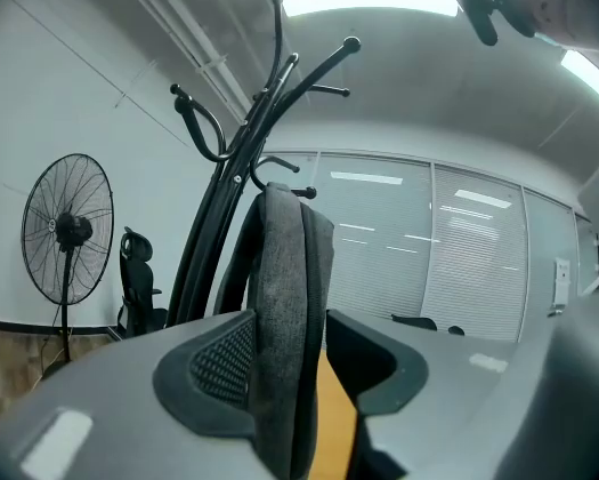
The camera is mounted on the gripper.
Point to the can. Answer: Not visible.
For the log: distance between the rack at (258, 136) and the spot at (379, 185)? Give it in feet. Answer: 5
